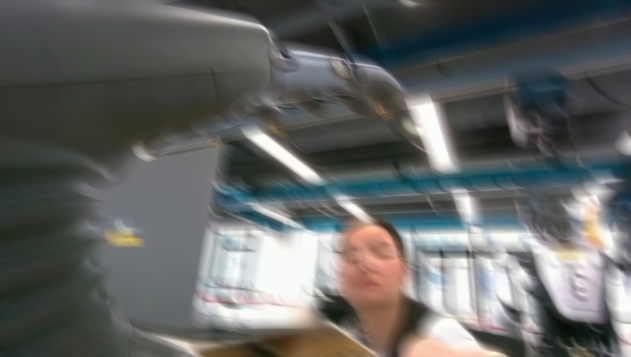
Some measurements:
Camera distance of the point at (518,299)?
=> Looks like 1.55 metres.
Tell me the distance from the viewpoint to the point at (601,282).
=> Maybe 1.41 metres.
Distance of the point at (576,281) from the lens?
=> 1.44 metres from the camera.
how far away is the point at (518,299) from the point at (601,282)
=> It comes to 0.34 metres.
